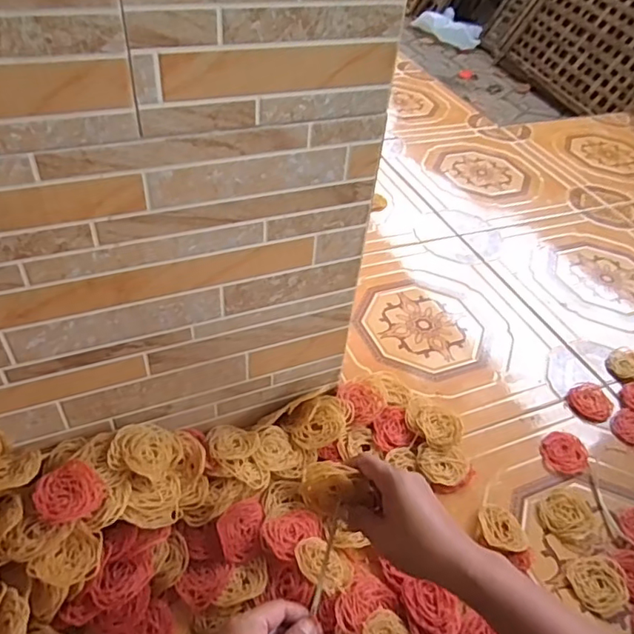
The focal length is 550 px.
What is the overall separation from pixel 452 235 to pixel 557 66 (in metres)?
1.23

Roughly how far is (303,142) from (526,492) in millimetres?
496

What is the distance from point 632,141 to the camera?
1.48 m

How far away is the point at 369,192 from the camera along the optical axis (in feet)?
1.71

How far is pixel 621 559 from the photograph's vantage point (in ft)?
2.02

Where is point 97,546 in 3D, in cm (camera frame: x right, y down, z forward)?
(-20.1, 21.1, 50.1)

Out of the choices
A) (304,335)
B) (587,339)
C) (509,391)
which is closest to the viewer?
(304,335)

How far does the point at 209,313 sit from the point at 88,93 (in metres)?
0.23

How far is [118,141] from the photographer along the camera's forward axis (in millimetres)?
395

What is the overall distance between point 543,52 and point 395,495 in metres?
2.00

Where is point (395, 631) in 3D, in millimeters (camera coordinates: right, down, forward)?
(76, 305, 530)

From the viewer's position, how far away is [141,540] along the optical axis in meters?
0.54

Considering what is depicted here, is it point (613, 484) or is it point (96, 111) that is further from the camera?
point (613, 484)

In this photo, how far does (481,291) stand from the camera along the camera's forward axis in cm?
96.1

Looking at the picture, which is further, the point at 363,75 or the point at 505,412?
the point at 505,412

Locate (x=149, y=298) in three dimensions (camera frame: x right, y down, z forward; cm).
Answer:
(-15.3, -1.7, 50.2)

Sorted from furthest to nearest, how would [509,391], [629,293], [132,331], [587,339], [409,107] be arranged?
[409,107], [629,293], [587,339], [509,391], [132,331]

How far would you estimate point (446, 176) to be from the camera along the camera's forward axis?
4.112 feet

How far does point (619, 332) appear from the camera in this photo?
0.90m

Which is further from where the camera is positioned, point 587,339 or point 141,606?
point 587,339

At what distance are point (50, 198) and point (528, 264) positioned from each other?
2.848 ft

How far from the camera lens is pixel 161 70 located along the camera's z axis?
376mm

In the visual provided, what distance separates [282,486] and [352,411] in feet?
0.42
